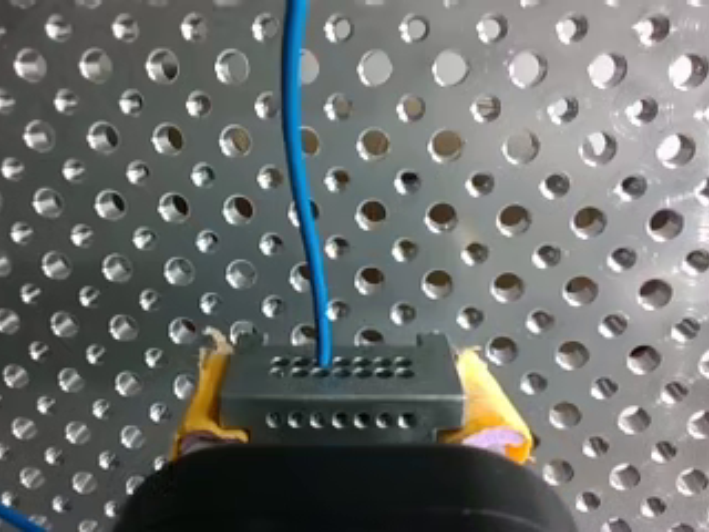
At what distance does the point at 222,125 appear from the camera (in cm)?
19.1

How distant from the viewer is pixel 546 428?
0.208 m

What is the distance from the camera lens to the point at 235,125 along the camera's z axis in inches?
7.49

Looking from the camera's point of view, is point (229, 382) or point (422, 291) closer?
point (229, 382)

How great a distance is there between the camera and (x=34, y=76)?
193 millimetres

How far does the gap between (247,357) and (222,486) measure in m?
0.051

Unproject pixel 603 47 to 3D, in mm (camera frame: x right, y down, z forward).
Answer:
(64, -56, 176)

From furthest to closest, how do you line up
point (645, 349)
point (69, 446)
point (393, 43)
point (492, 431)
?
point (69, 446)
point (645, 349)
point (393, 43)
point (492, 431)

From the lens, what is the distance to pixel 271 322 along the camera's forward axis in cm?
20.7

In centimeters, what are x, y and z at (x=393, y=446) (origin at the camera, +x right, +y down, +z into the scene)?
(0.5, 2.3, 8.5)

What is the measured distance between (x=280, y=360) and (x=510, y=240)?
0.297 feet

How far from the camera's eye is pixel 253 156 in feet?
0.631

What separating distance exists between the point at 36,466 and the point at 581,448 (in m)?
0.185

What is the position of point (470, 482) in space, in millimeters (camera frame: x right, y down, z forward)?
(14, 26, 80)

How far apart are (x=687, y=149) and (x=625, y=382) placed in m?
0.069

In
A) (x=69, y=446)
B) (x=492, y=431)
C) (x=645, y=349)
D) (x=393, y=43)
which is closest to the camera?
(x=492, y=431)

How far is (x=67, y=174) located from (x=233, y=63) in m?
0.062

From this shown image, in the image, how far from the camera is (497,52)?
0.179 metres

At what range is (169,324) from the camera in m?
0.211

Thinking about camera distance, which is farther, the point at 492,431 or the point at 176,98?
the point at 176,98

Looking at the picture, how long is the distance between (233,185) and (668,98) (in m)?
0.119

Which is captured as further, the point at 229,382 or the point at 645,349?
the point at 645,349

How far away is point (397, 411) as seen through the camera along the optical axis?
116mm
